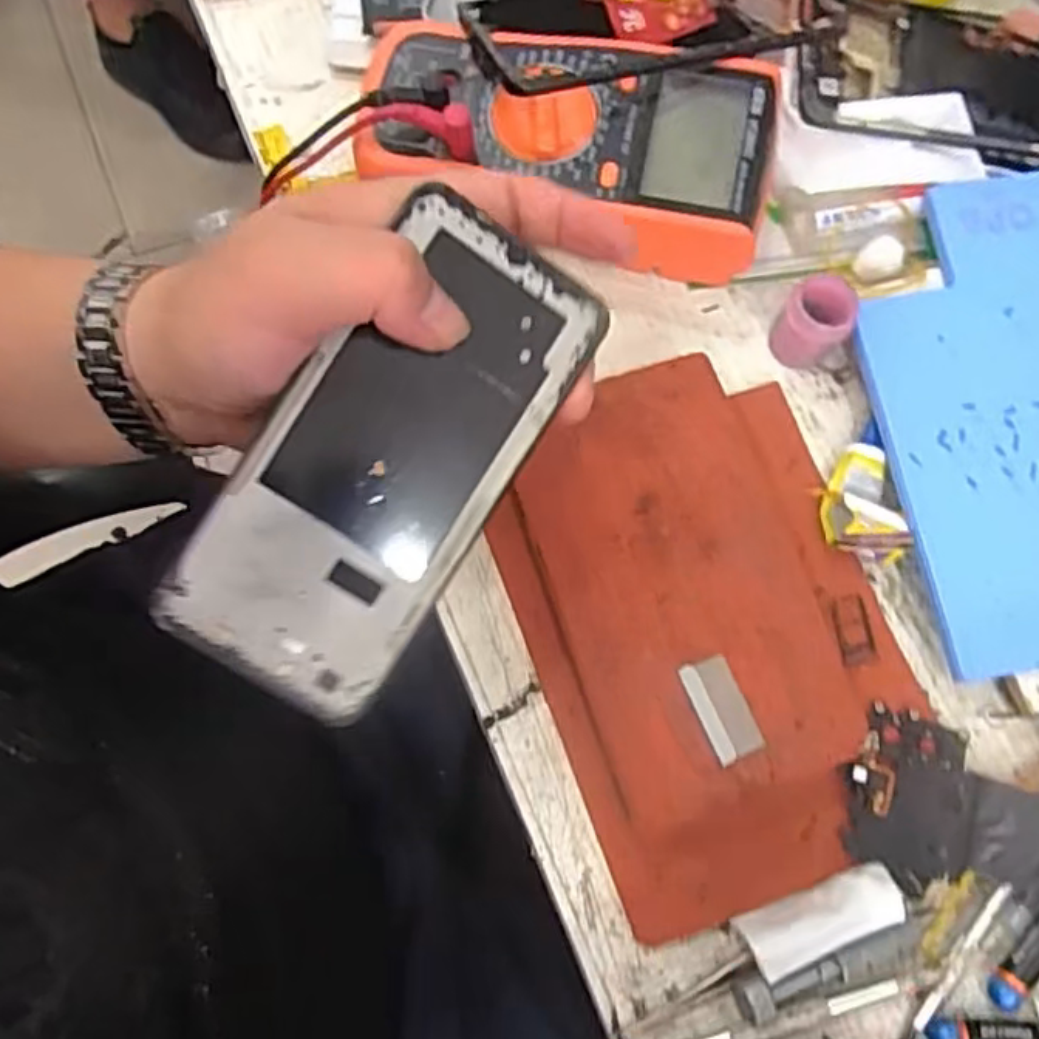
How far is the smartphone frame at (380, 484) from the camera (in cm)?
29.0
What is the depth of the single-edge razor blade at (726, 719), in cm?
34.7
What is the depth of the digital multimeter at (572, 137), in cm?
39.9
